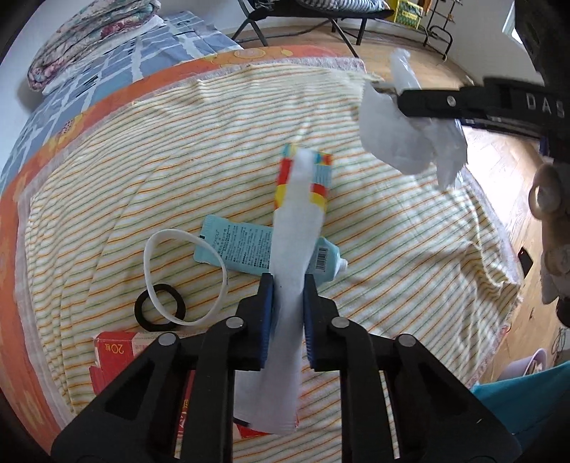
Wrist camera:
For the log: distance between point x=154, y=146 and point x=348, y=124 in millimetres? Number only. Answer: 217
I want to know how far point x=301, y=131 is from the camera. In millimetres, please. Number only. Answer: 214
What's the z-distance of point x=154, y=146 from the camera in millimetres? Number only. Answer: 191
Now determine: point x=394, y=246 or point x=348, y=124, which is farther from the camera? Answer: point x=348, y=124
Find the depth of point x=226, y=270. In millimetres, please. Number only. Answer: 146
Range to point x=292, y=58 in millimetres? Number only. Answer: 283
If I'm looking through this camera, how far away is point x=205, y=295 in millimetres? Number only. Answer: 142
